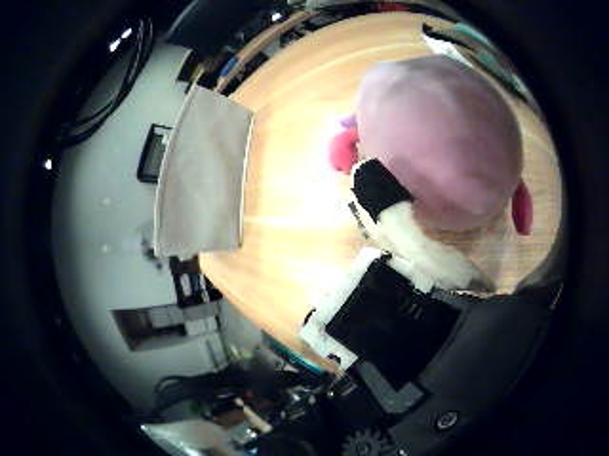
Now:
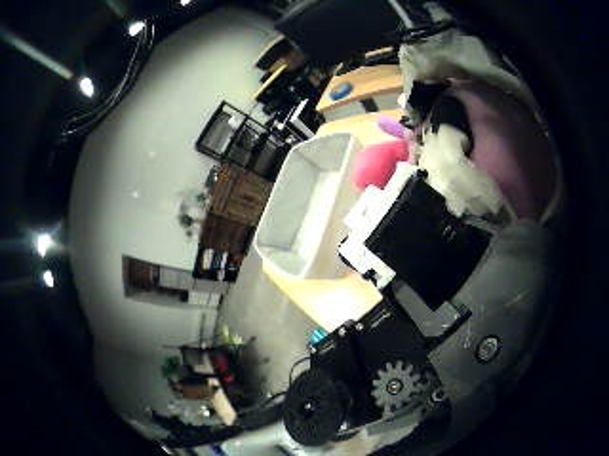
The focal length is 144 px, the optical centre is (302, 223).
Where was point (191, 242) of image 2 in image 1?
[164, 274]
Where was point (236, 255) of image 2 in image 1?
hidden
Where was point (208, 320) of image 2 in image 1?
[214, 344]
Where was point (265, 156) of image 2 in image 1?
hidden
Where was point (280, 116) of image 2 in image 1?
hidden
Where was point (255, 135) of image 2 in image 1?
hidden
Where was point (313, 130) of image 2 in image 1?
hidden
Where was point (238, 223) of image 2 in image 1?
hidden
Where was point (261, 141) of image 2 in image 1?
hidden
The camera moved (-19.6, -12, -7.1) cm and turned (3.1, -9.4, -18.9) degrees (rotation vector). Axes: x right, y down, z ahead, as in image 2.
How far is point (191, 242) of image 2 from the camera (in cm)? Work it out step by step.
Match in image 1: (164, 274)
Lens distortion: too large to triangulate
Depth ~ 200.4 cm
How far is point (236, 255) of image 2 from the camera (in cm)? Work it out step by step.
Match in image 1: hidden, so can't triangulate
Depth ~ 249.7 cm
